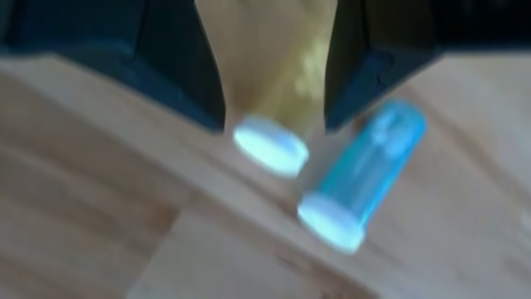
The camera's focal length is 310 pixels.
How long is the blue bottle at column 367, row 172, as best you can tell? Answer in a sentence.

The longest side of the blue bottle at column 367, row 172 is approximately 65 millimetres.

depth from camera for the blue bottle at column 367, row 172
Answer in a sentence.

Looking through the camera, the blue bottle at column 367, row 172 is about 122 millimetres away.

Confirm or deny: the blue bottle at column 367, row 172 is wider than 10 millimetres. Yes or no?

Yes.

